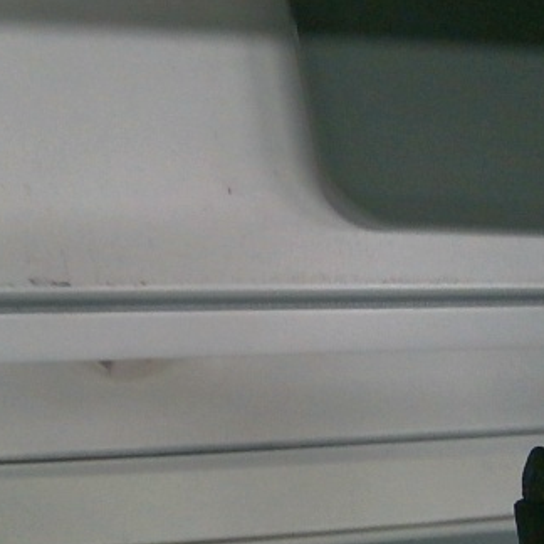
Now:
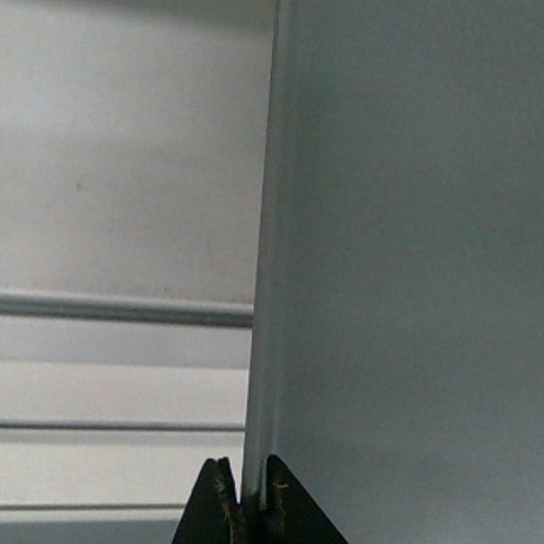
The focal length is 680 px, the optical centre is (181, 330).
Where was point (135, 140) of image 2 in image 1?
[269, 148]
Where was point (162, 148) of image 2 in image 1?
[294, 153]
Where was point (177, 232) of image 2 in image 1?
[320, 223]
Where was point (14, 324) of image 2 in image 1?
[185, 318]
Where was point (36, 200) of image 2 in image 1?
[192, 207]
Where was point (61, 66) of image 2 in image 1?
[195, 92]
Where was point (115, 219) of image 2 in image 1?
[263, 217]
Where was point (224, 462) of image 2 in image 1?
on the gripper
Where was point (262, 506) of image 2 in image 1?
on the gripper
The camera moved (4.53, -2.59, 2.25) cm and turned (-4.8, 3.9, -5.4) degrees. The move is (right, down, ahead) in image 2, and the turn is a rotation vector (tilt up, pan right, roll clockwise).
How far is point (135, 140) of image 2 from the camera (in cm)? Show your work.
In image 1: (269, 148)
Lens distortion: small
Without the rotation = (269, 148) rotated by (4.8, -3.9, 5.4) degrees = (244, 94)
Disparity in x = 244 - 135 = 109 px
Pixels from centre = 244 - 181 = 63 px
Depth = (focal length × move right - pixels from centre × move ahead) / disparity = (680 × 4.53 - 63 × 2.25) / 109 = (3080.4 - 141.75) / 109 = 2938.65 / 109 = 27.0 cm
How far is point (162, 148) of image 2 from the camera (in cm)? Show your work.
In image 1: (294, 153)
Lens distortion: small
Without the rotation = (294, 153) rotated by (4.8, -3.9, 5.4) degrees = (268, 102)
Disparity in x = 268 - 162 = 106 px
Pixels from centre = 268 - 181 = 87 px
Depth = (focal length × move right - pixels from centre × move ahead) / disparity = (680 × 4.53 - 87 × 2.25) / 106 = (3080.4 - 195.75) / 106 = 2884.65 / 106 = 27.2 cm
